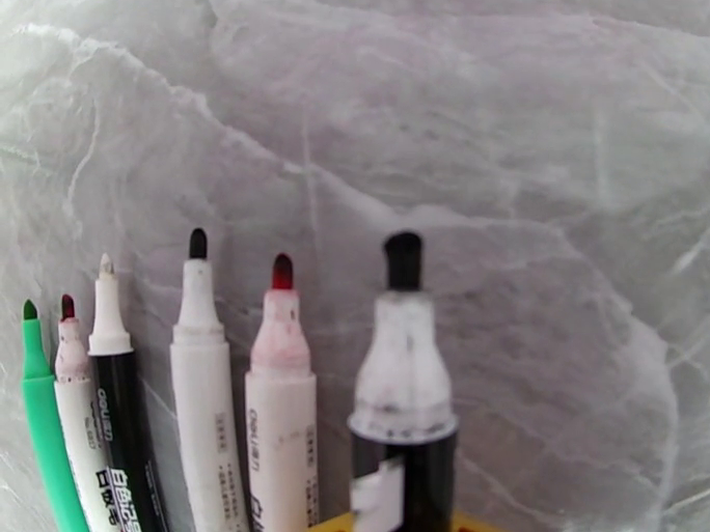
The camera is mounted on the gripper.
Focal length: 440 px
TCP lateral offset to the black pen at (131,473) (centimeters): left: 7.7
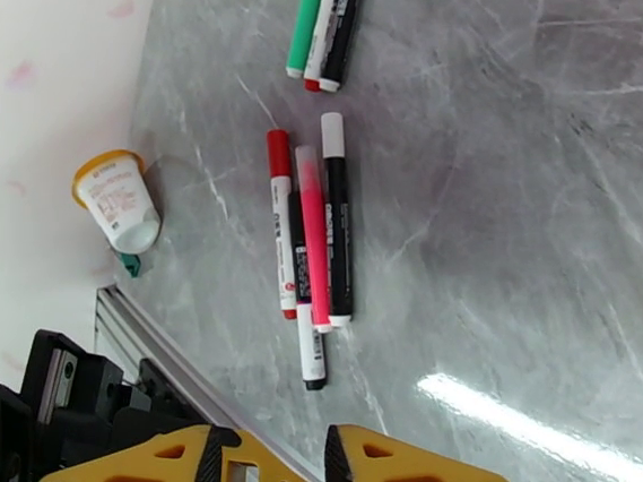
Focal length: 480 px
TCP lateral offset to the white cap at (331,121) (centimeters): right: 4.0
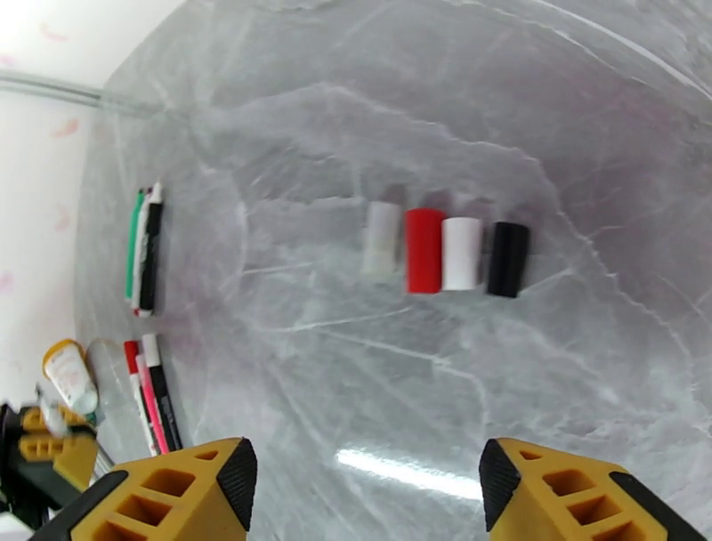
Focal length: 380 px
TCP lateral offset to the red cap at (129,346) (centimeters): left: 26.3
